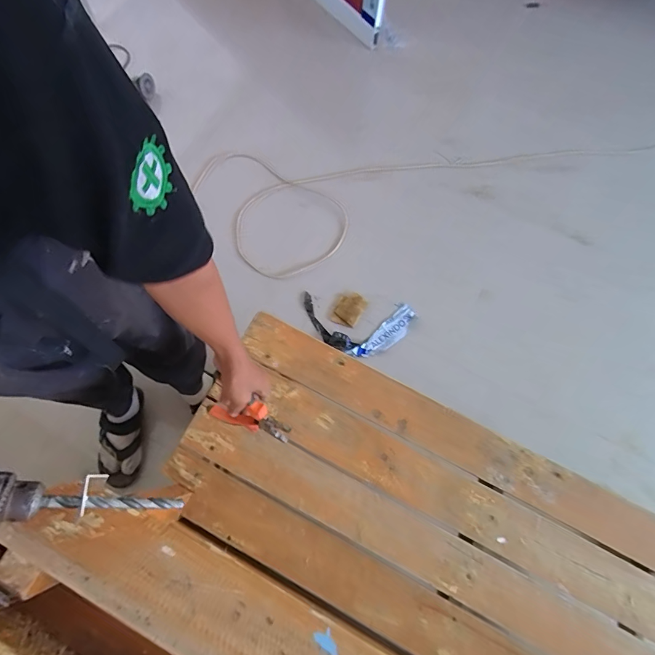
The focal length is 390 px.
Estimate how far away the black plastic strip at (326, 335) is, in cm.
120.1
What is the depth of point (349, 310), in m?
1.210
